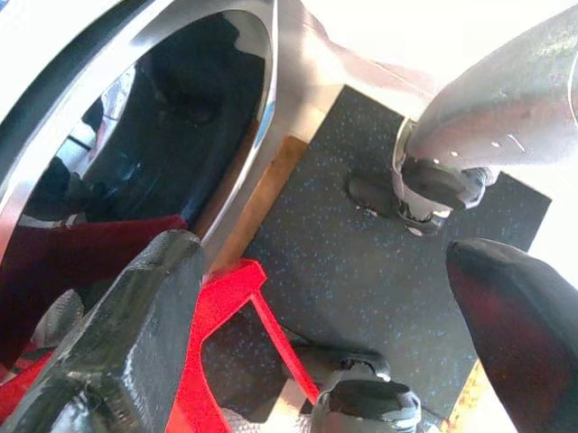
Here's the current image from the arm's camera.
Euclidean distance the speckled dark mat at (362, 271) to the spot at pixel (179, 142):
398 millimetres
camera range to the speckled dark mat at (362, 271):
687 millimetres
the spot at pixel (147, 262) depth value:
76 millimetres
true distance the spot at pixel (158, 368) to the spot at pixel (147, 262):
21 millimetres
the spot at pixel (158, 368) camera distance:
66 millimetres
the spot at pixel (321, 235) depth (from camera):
699 millimetres
